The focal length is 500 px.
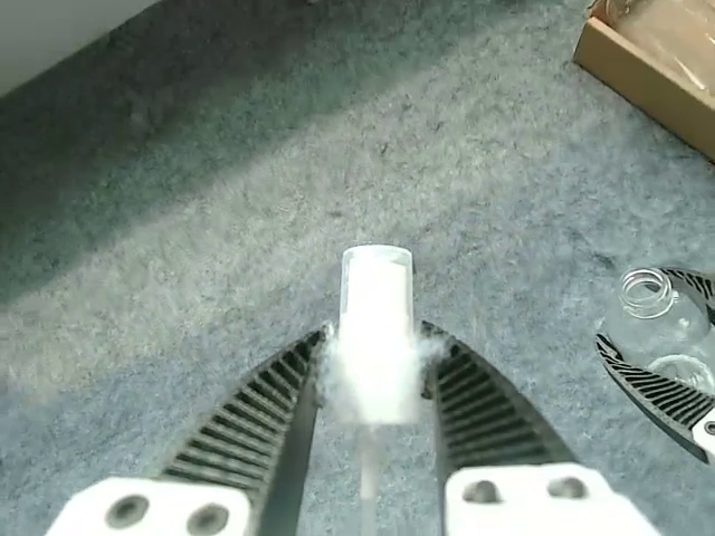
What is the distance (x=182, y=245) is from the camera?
35.8 cm

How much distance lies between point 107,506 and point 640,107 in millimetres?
365

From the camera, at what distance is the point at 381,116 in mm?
356

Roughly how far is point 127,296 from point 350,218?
0.546 ft

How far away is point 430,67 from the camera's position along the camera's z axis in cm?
35.7

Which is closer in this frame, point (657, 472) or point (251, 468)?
point (251, 468)

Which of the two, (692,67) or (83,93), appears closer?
(692,67)

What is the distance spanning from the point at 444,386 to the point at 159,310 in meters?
0.290

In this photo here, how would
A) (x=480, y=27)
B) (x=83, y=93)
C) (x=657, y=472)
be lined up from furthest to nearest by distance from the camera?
1. (x=83, y=93)
2. (x=480, y=27)
3. (x=657, y=472)

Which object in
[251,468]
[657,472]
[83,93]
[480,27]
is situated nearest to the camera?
[251,468]

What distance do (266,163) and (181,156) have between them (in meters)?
0.065

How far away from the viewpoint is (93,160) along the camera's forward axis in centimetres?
38.0

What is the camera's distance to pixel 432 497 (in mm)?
302

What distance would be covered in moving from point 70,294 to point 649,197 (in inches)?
15.66

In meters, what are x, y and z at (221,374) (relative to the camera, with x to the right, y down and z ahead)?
(-0.091, 0.071, 0.336)

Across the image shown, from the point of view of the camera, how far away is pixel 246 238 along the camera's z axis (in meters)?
0.352

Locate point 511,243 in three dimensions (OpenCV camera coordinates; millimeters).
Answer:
(99, -16, 326)

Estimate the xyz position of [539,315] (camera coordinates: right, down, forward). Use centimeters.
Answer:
(11.3, 2.9, 31.5)

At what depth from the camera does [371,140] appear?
35.3 cm

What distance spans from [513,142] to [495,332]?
5.04 inches

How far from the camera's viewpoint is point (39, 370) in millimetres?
355

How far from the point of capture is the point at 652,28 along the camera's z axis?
1.112ft

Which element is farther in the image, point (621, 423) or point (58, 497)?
point (58, 497)
